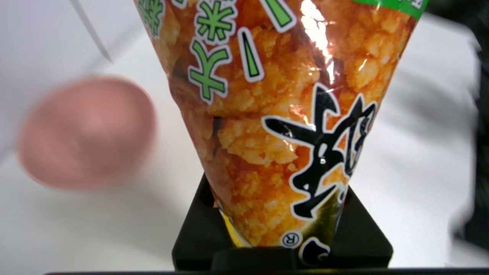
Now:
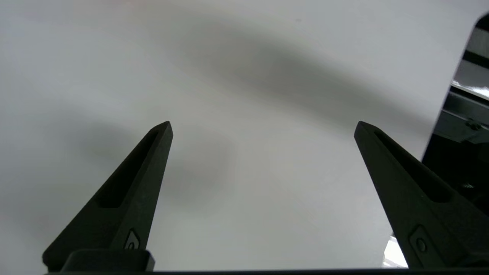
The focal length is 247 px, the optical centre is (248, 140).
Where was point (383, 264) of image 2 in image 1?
out of view
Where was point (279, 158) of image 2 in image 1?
out of view
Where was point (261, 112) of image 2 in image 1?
out of view
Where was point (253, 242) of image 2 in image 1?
out of view
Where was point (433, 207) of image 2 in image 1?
on the gripper
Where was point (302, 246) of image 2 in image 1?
out of view
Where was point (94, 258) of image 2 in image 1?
on the gripper
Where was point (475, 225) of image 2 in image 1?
on the gripper
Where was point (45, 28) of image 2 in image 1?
[12, 229]
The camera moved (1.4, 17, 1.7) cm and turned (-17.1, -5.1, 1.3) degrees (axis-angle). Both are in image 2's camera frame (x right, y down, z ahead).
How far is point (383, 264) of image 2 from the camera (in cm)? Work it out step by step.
Same point in image 1: out of view, so can't triangulate
Depth ≈ 25.1 cm
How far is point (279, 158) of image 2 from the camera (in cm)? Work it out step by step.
Same point in image 1: out of view, so can't triangulate
Depth ≈ 28.1 cm
